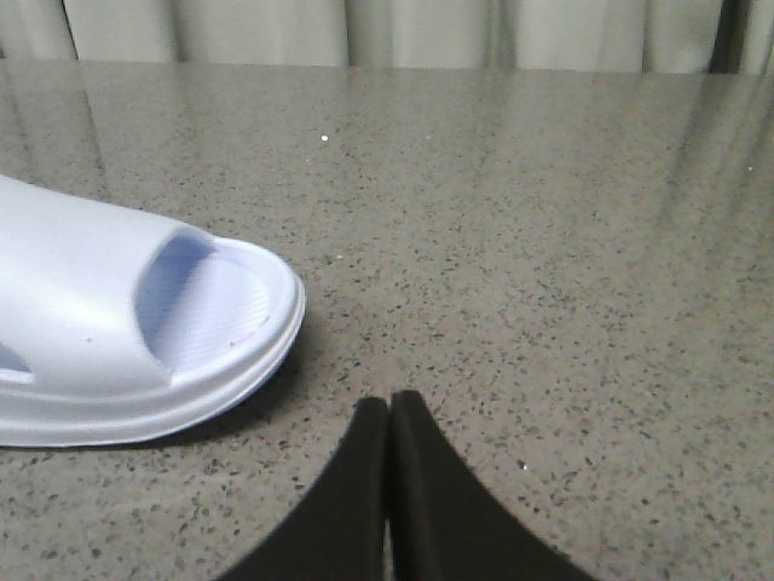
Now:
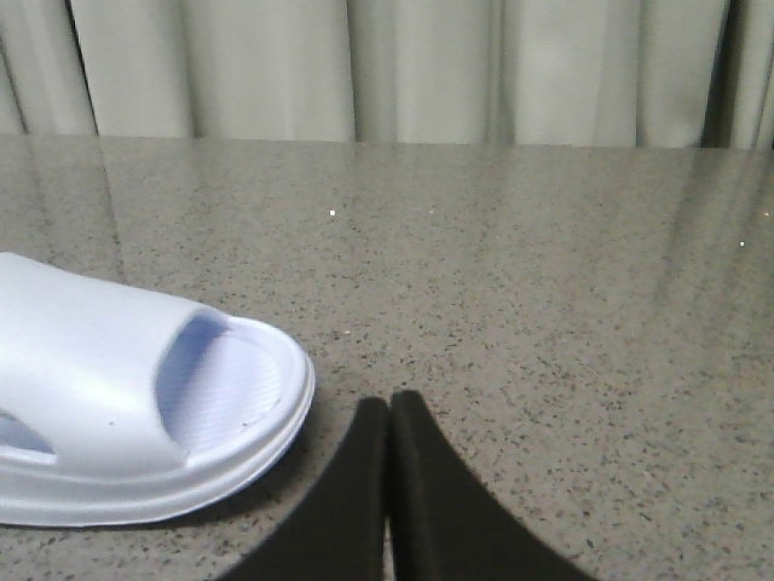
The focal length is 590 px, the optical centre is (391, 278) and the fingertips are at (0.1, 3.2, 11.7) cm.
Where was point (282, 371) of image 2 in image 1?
[271, 292]
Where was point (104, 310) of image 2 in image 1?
[80, 226]
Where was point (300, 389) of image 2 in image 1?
[290, 309]
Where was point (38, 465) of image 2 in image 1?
[15, 384]
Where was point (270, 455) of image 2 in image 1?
[258, 374]
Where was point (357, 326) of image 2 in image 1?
[350, 250]
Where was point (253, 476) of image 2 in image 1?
[241, 395]
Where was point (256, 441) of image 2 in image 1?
[244, 360]
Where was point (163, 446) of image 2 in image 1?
[146, 364]
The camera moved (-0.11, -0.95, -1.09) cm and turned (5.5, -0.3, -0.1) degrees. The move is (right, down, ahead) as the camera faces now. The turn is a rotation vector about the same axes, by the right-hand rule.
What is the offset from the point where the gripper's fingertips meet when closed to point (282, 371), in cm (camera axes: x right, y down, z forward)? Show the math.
In image 1: (271, 292)
Lens distortion: small
With the camera's turn undone = (271, 292) rotated by (-5.5, 0.3, 0.1) degrees = (273, 349)
Shift in y = 349 - 371 = -22 px
Pixels from centre = 349 - 278 = 71 px
Depth = (focal length × move down - pixels from centre × move ahead) / shift = (590 × (-0.95) - 71 × (-1.09)) / (-22) = (-560.5 - (-77.39)) / (-22) = -483.11 / (-22) = 22.0 cm
Right of the camera = (x - centre x) × depth / focal length = (282 - 391) × 22.0 / 590 = -4.1 cm
Down from the camera = (y - centre y) × depth / focal length = (371 - 278) × 22.0 / 590 = 3.5 cm
From the fingertips = (right, down, depth) - fingertips = (-4.1, 3.5, 22.0) - (0.1, 3.2, 11.7) = (-4.2, 0.3, 10.3) cm
Is that point where the fingertips would close? no
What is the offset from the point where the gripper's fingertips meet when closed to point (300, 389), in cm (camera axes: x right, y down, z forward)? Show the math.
In image 1: (290, 309)
Lens distortion: small
With the camera's turn undone = (290, 309) rotated by (-5.5, 0.3, 0.1) degrees = (292, 366)
Shift in y = 366 - 389 = -23 px
Pixels from centre = 366 - 278 = 88 px
Depth = (focal length × move down - pixels from centre × move ahead) / shift = (590 × (-0.95) - 88 × (-1.09)) / (-23) = (-560.5 - (-95.92)) / (-23) = -464.58 / (-23) = 20.2 cm
Right of the camera = (x - centre x) × depth / focal length = (300 - 391) × 20.2 / 590 = -3.1 cm
Down from the camera = (y - centre y) × depth / focal length = (389 - 278) × 20.2 / 590 = 3.8 cm
From the fingertips = (right, down, depth) - fingertips = (-3.1, 3.8, 20.2) - (0.1, 3.2, 11.7) = (-3.2, 0.6, 8.5) cm
Is that point where the fingertips would close? no
